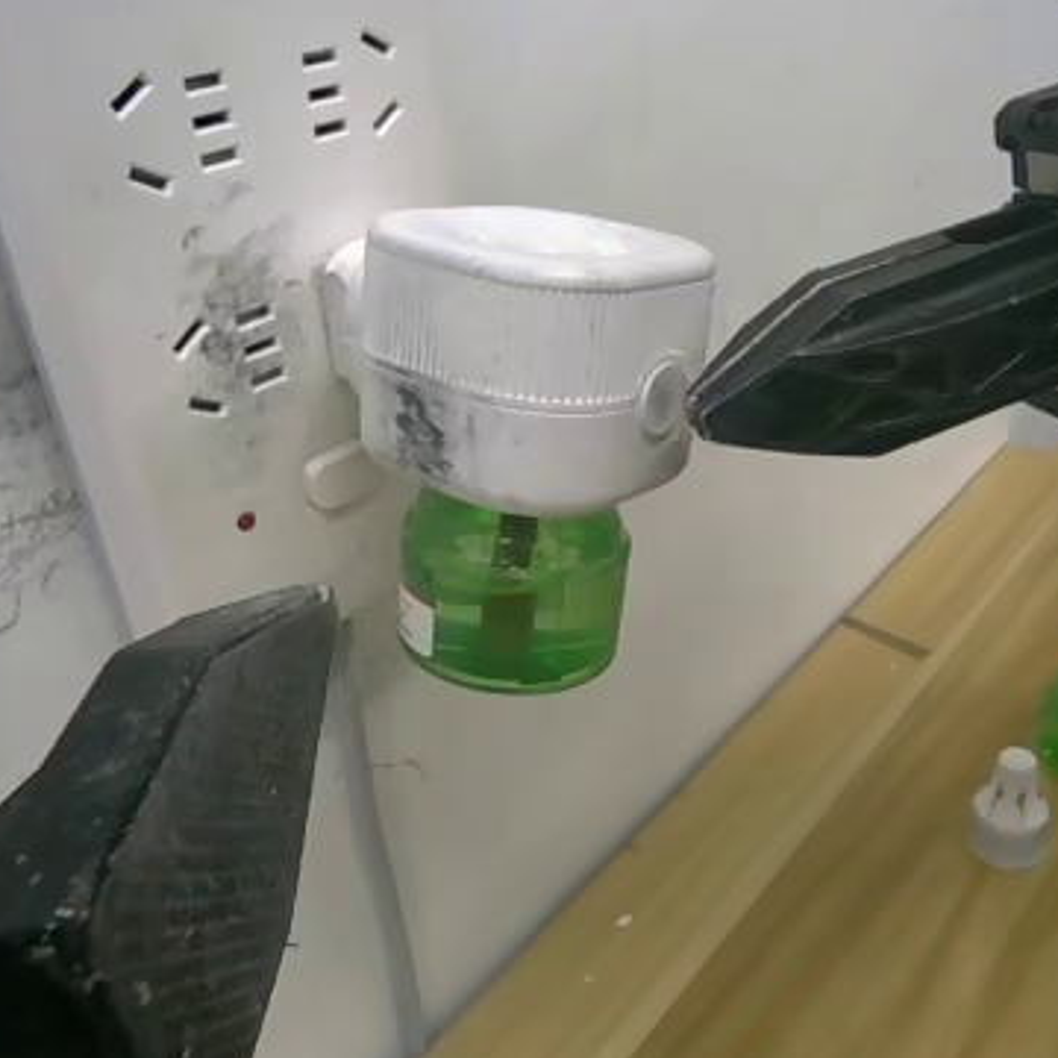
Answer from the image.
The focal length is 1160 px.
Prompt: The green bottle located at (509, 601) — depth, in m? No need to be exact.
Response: 0.19

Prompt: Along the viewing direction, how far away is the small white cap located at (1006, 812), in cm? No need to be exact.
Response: 40

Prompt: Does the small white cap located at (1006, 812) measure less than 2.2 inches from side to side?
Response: yes

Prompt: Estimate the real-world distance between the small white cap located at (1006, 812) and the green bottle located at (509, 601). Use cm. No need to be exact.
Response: 27

